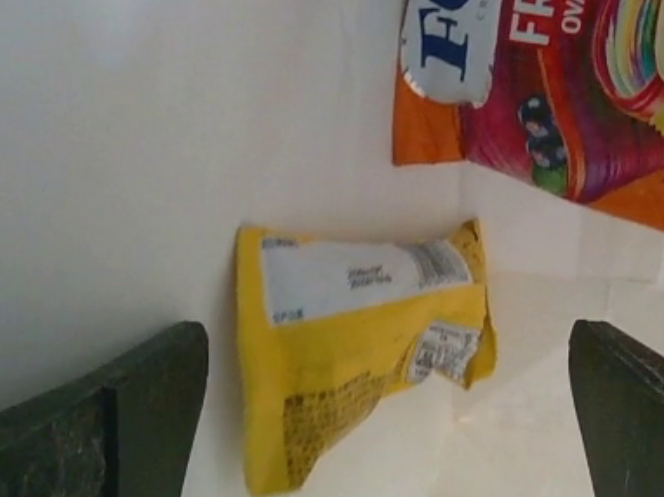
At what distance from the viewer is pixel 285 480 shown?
0.560 ft

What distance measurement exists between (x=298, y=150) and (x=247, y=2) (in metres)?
0.04

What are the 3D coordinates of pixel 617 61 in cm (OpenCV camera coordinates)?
(7.7, -5.1, 17.7)

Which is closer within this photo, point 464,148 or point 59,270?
point 59,270

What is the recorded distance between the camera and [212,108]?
0.489 feet

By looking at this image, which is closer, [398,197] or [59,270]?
[59,270]

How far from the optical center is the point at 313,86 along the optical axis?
0.577 ft

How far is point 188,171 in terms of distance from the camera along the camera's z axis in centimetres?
14.8

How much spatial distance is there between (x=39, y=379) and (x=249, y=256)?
0.173 ft

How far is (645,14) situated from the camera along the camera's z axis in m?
0.17

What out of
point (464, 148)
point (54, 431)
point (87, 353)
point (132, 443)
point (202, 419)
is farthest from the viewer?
point (464, 148)

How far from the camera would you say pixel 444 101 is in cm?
20.7

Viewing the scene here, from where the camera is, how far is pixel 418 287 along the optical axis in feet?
0.67

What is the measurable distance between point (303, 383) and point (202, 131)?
0.215 ft

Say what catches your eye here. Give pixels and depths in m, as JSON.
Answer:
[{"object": "yellow packet", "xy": [355, 348], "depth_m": 0.184}]

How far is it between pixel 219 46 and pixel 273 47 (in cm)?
1.7

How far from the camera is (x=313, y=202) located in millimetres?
189

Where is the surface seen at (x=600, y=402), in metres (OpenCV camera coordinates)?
(0.049, 0.028, 0.120)
